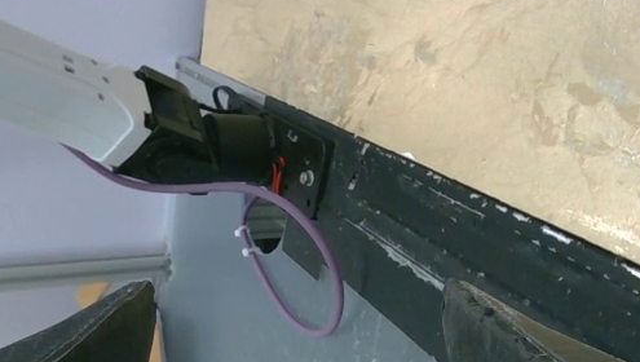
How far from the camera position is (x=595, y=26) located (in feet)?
0.91

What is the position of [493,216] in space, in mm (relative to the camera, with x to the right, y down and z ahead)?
(99, 21, 323)

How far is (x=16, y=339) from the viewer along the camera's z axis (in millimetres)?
861

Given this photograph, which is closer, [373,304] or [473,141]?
[473,141]

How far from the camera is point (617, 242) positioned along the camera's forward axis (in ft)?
0.87

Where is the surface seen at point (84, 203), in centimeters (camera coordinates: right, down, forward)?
(-32.0, 3.1, 75.0)

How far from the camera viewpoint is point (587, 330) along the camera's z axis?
10.72 inches

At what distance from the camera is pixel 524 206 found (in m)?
0.31

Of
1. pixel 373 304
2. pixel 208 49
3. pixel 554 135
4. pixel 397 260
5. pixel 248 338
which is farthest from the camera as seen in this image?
pixel 208 49

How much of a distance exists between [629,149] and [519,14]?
96 mm

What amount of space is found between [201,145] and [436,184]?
0.20 m

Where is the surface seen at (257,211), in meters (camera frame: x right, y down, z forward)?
(-0.063, 0.031, 0.563)

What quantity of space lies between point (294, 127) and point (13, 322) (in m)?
0.62

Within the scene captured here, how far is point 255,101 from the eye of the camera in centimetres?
57.4

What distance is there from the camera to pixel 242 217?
0.59m

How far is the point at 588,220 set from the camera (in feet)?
0.91

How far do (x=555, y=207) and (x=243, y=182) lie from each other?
284mm

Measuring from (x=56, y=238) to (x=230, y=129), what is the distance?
40.1cm

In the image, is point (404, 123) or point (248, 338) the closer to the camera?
point (404, 123)

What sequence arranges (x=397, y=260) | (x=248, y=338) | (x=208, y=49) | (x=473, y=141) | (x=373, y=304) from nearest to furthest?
(x=473, y=141) → (x=397, y=260) → (x=373, y=304) → (x=248, y=338) → (x=208, y=49)

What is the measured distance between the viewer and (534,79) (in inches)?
11.98

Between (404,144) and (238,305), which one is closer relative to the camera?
(404,144)

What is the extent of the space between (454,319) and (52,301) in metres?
0.84
